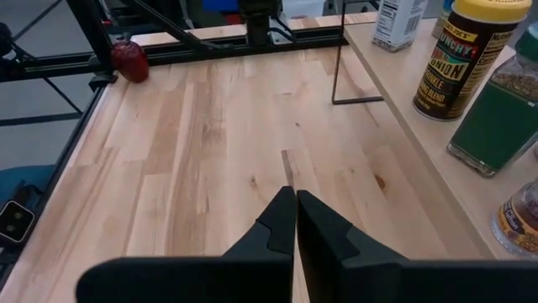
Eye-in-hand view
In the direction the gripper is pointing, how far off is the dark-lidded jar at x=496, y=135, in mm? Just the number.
96
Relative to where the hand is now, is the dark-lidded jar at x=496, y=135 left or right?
right
